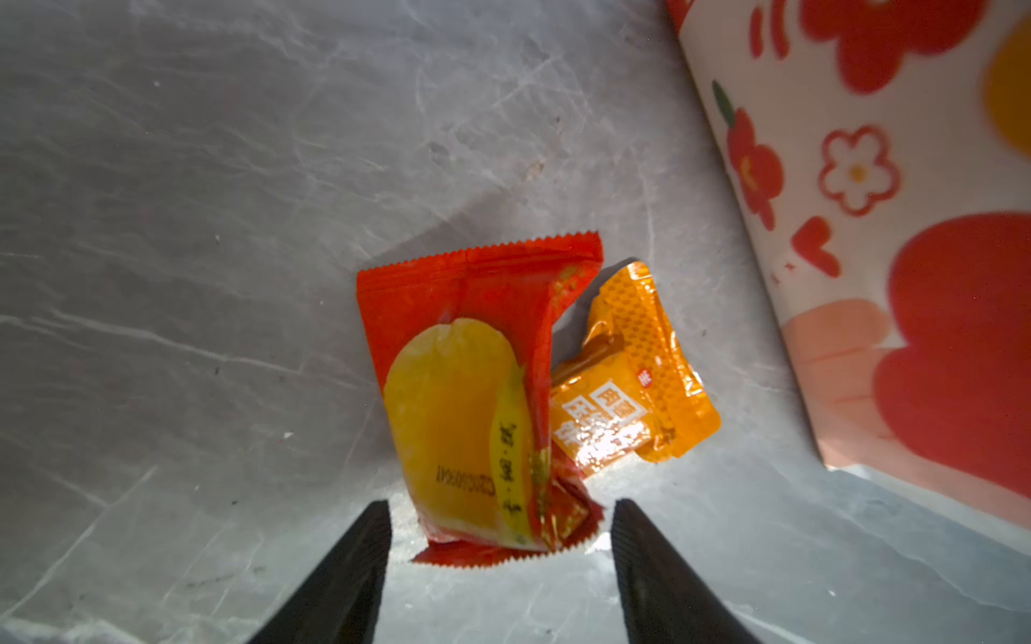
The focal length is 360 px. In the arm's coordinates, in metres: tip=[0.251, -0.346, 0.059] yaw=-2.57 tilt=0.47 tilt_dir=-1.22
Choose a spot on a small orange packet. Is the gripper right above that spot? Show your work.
Small orange packet: pixel (631, 401)
Where the gripper would land: (500, 524)
Error right in the picture ≈ 0.047 m
Error up in the picture ≈ 0.023 m
Picture right, in the arm's axes = (cos(yaw), sin(yaw)) = (cos(-2.57), sin(-2.57)) = (-0.841, -0.541)
Picture up, in the arm's axes = (-sin(yaw), cos(yaw)) = (0.541, -0.841)
Move = error right × picture right + error up × picture up = 0.047 × (-0.841, -0.541) + 0.023 × (0.541, -0.841) = (-0.027, -0.045) m
Target = tip + move = (0.251, -0.346) + (-0.027, -0.045) = (0.224, -0.391) m
Distance to move = √((-0.027)² + (-0.045)²) = 0.052 m
Lined up (within 0.02 m)? 0.052 ≥ 0.02, so no
